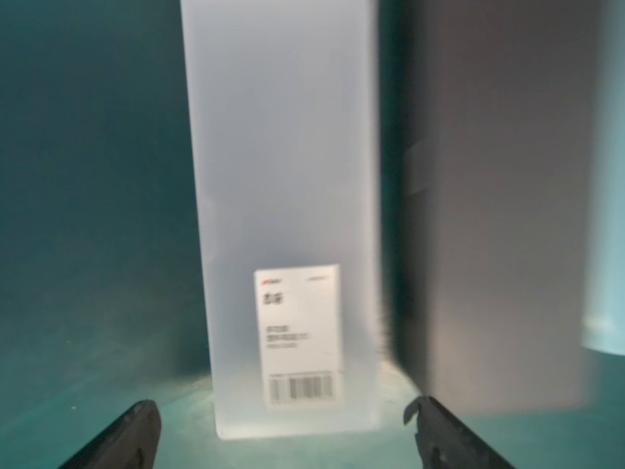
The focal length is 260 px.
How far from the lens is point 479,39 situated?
0.107 meters

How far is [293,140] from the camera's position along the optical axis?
0.332ft

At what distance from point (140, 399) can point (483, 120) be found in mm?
190

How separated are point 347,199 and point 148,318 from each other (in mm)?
106

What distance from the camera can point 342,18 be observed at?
0.101 m

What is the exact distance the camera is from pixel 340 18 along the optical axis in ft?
0.330

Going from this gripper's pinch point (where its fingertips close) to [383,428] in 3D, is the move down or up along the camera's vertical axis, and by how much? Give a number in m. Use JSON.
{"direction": "down", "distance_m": 0.038}

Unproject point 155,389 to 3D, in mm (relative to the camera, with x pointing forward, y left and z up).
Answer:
(120, 78, -72)

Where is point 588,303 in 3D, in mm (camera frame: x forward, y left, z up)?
(120, -114, -27)

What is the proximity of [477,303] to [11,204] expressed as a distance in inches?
8.25

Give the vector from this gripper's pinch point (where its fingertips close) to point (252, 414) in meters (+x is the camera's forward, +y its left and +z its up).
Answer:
(0.013, 0.016, -0.016)

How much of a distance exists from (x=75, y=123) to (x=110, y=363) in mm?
106

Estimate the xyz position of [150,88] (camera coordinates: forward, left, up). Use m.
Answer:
(0.113, 0.072, 0.061)

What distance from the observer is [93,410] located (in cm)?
11.7

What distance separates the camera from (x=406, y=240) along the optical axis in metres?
0.121

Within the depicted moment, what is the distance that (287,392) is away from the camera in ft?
0.349

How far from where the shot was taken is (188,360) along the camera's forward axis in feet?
0.398

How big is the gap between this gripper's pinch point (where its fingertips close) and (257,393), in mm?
21

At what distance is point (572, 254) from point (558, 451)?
0.106 meters

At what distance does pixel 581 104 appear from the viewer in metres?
0.113

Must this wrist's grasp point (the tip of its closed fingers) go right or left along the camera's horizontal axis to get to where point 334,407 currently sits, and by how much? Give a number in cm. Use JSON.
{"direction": "right", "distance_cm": 1.8}

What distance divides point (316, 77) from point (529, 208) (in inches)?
3.80
